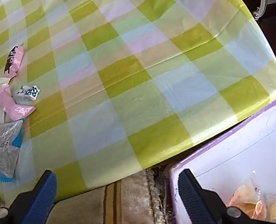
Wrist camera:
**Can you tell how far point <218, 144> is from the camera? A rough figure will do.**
Close to 0.21 m.

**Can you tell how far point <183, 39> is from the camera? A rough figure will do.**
Close to 0.27 m.

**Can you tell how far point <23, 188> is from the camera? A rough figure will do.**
Close to 0.19 m.

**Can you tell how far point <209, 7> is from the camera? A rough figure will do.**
Close to 0.25 m.

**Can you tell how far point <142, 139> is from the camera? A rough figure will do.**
Close to 0.20 m.

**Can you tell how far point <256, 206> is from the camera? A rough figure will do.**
Close to 0.21 m.

